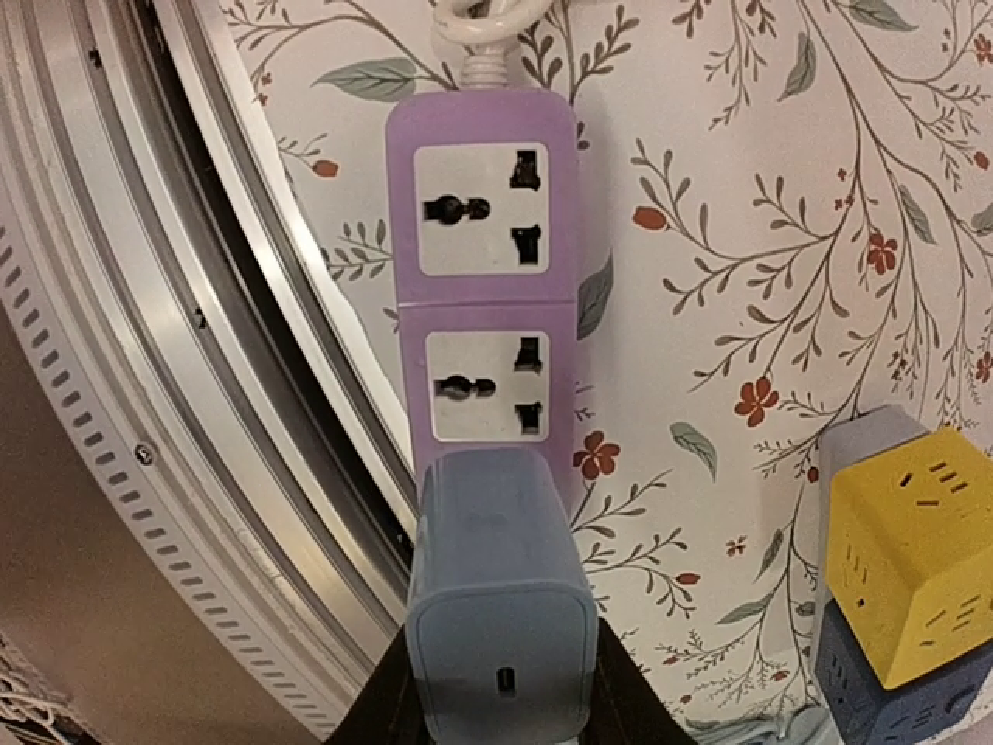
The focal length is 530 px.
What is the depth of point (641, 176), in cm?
15.3
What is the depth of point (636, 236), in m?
0.160
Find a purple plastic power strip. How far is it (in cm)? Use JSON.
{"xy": [467, 117], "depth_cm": 12.2}
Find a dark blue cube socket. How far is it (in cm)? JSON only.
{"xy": [874, 714], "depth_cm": 13.0}
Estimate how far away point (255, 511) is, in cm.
21.0
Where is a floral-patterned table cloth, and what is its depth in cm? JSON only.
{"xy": [787, 177], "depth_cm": 14.9}
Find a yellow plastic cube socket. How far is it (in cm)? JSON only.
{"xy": [911, 508], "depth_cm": 12.6}
